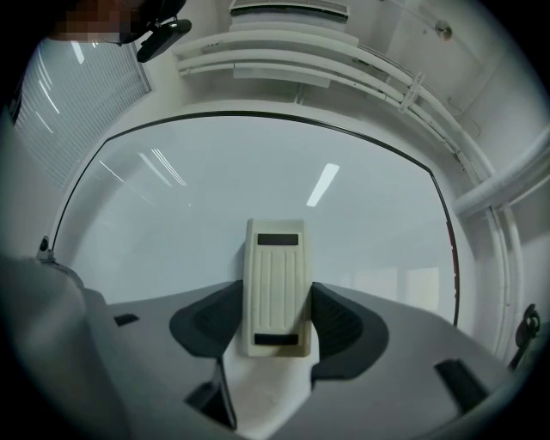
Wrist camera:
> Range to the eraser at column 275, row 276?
8.9 centimetres
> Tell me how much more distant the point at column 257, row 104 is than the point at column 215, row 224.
72.0 centimetres
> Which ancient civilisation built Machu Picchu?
The Inca
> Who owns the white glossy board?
I can't tell who owns the board from this photo.
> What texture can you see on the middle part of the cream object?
It has straight, parallel ridges running lengthwise.
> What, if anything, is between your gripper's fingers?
A cream-coloured oblong block is between my fingers.
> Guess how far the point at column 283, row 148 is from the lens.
19.6 centimetres
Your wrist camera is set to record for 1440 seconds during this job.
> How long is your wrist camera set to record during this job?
It is set to record for 1440 seconds.
